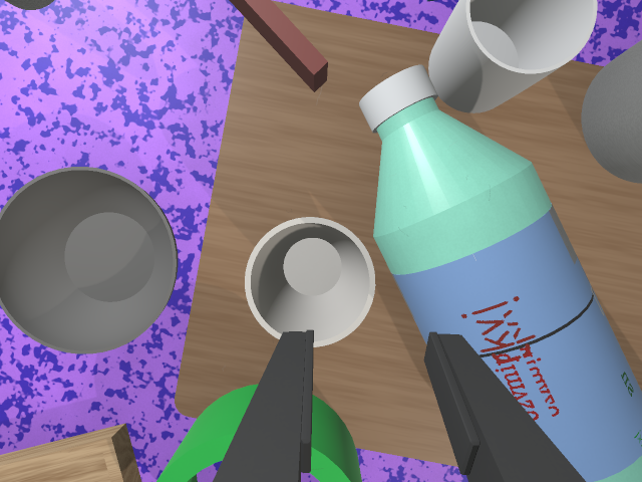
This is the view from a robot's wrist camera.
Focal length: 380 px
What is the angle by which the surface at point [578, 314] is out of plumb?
67°

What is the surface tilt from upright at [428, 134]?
58°

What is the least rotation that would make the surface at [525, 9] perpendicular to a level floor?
2°

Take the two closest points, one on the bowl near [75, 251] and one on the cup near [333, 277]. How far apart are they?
40 mm

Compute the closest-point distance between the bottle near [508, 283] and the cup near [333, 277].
9 mm

